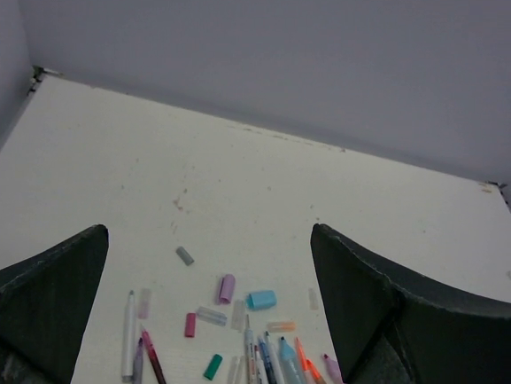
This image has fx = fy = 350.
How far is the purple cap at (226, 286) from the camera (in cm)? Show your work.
Physical span ≈ 4.3 cm
Endpoints: (223, 303), (229, 274)
Span in the image = √((229 − 223)² + (303 − 274)²) = 30 px
Depth = focal length × physical span / span in the image = 350 × 4.3 / 30 = 50.2 cm
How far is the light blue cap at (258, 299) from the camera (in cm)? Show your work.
Physical span ≈ 4.5 cm
Endpoints: (247, 301), (276, 298)
Span in the image = √((276 − 247)² + (301 − 298)²) = 29 px
Depth = focal length × physical span / span in the image = 350 × 4.5 / 29 = 54.3 cm
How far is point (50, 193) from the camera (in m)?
0.534
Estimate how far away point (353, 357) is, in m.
0.104
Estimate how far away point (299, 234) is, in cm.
62.3
